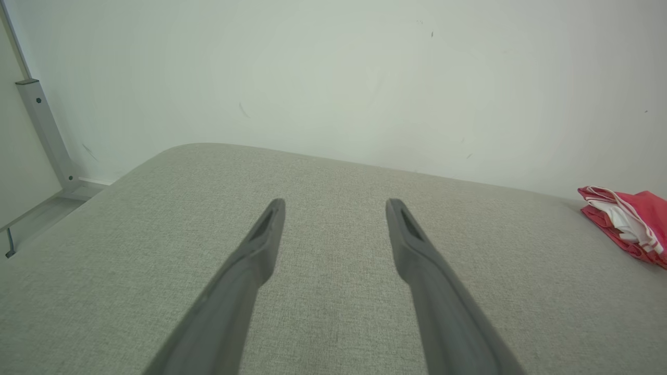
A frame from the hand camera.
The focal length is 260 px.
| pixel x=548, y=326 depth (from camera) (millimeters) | 220 |
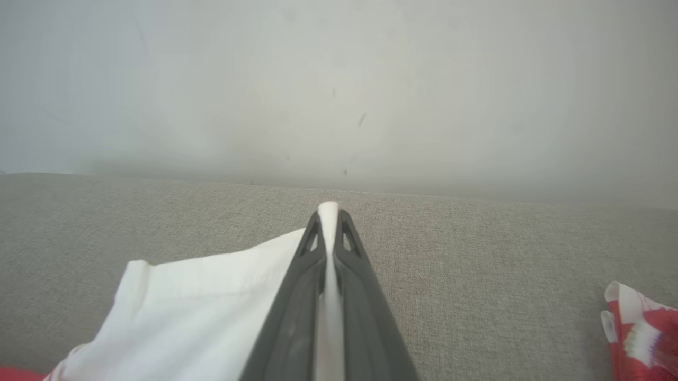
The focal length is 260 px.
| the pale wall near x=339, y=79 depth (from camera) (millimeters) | 282 |
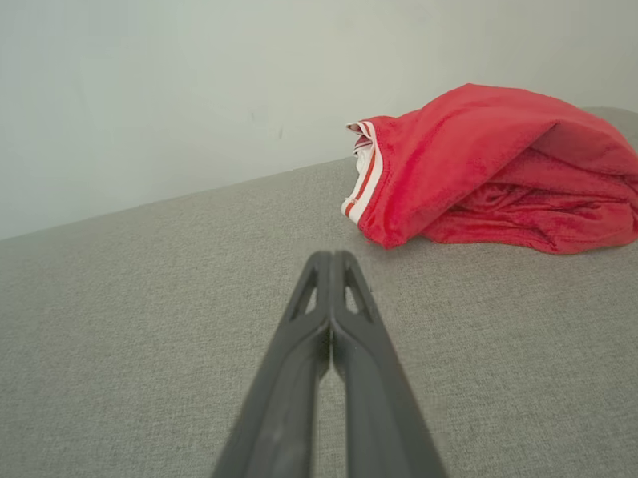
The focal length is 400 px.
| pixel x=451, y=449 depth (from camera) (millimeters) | 180 |
